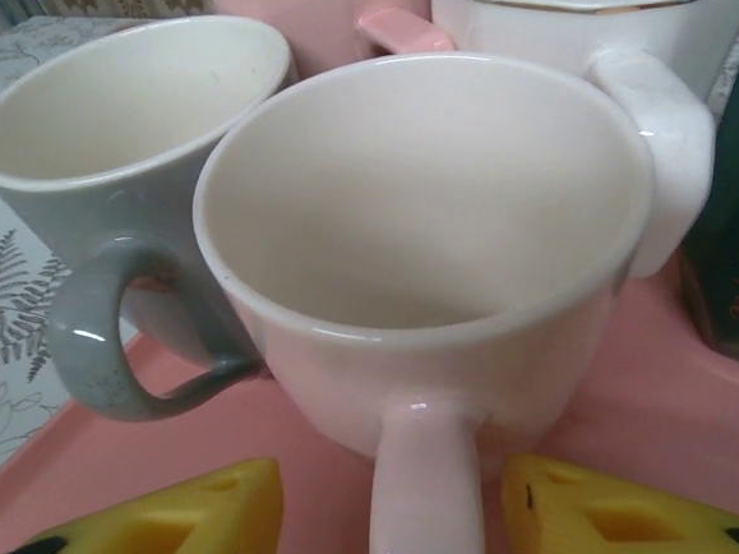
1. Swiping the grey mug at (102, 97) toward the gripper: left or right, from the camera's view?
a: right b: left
a: right
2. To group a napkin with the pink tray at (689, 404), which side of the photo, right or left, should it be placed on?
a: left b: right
b: right
